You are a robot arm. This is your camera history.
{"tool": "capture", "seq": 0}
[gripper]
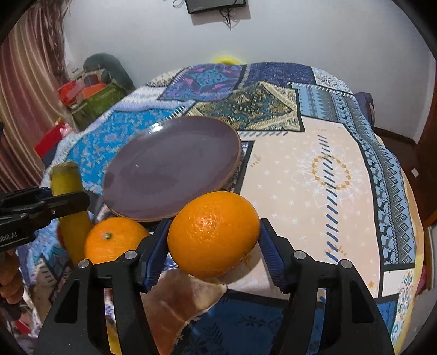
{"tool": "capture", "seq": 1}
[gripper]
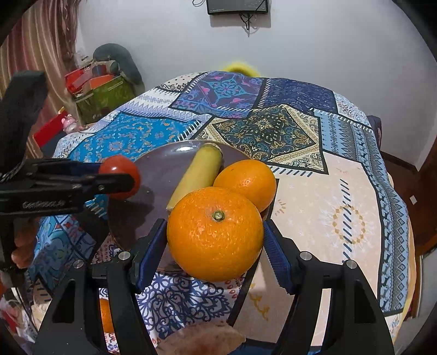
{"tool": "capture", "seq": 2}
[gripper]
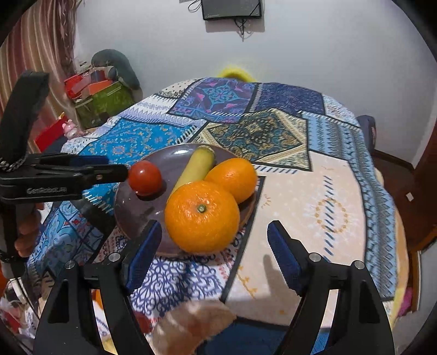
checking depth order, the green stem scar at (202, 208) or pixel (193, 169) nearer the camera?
green stem scar at (202, 208)
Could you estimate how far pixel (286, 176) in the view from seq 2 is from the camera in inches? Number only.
9.4
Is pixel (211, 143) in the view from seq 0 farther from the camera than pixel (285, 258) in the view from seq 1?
yes
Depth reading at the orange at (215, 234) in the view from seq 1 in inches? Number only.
3.8
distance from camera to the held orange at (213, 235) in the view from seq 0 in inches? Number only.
3.4
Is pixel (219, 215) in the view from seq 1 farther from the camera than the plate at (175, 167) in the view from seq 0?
no
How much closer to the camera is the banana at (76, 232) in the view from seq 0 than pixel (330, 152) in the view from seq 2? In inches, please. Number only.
7.0
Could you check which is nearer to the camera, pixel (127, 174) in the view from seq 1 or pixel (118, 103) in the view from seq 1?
pixel (127, 174) in the view from seq 1
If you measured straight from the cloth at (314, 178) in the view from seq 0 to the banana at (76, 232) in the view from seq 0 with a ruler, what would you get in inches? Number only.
9.6
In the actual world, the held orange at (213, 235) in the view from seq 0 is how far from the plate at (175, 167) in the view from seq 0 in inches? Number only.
5.6
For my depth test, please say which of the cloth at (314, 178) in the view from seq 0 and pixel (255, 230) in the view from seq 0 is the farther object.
cloth at (314, 178) in the view from seq 0
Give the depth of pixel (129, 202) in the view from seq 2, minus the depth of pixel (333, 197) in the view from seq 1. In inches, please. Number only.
1.6
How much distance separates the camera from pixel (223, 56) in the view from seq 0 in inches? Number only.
38.8
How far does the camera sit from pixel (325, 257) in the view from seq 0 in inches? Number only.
4.4
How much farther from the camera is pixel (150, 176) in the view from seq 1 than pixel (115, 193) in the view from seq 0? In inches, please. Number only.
1.3
